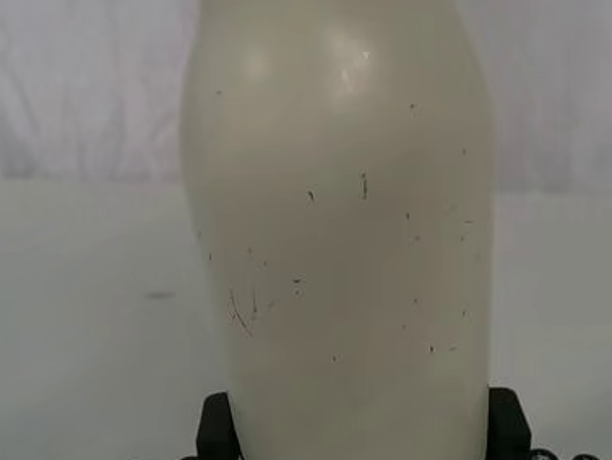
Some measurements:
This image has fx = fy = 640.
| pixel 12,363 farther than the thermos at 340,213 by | 23.7 centimeters |
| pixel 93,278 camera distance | 42.7 centimeters |
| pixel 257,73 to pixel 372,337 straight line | 5.5 centimeters |
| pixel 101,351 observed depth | 35.1 centimeters |
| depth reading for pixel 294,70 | 10.7 centimeters |
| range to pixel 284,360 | 13.3 centimeters |
